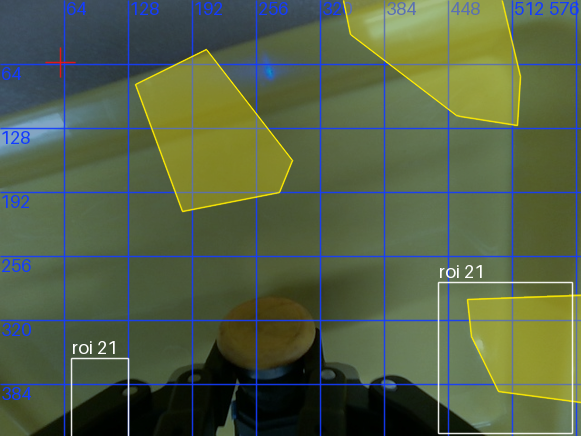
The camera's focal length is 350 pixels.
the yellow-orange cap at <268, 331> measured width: 1.5 inches
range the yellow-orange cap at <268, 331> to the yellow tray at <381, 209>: 2.7 inches
